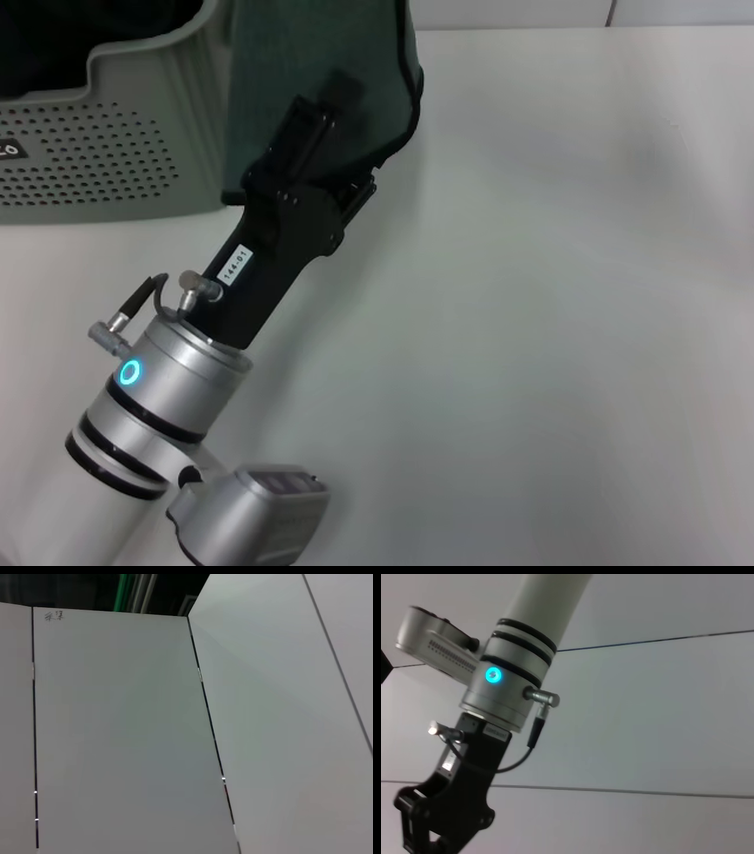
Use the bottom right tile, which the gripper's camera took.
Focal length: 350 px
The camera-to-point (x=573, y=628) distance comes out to 71.9 centimetres.
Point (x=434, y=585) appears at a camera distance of 77.2 centimetres.
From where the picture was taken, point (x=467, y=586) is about 74.3 centimetres away.
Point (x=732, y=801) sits 49.9 centimetres from the camera.
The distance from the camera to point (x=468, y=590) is 74.8 centimetres.
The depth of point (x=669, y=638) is 67.7 centimetres.
